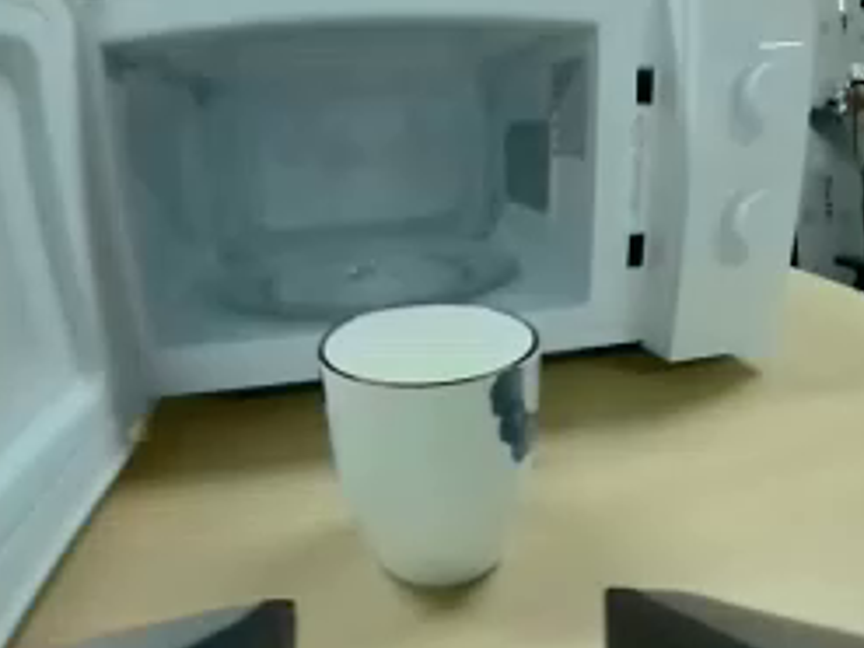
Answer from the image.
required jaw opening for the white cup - 0.073 m.
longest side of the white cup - 0.119 m.
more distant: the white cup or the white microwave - The white microwave.
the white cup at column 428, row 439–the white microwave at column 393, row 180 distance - 0.434 m.
